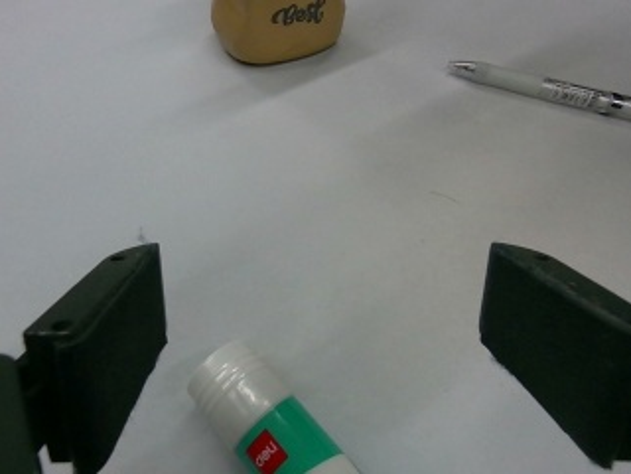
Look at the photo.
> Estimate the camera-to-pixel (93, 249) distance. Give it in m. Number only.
0.186
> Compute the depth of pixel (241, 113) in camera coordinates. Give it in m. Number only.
0.245
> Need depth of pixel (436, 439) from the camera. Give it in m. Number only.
0.151
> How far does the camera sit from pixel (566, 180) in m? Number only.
0.227
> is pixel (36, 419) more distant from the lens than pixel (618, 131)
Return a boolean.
false
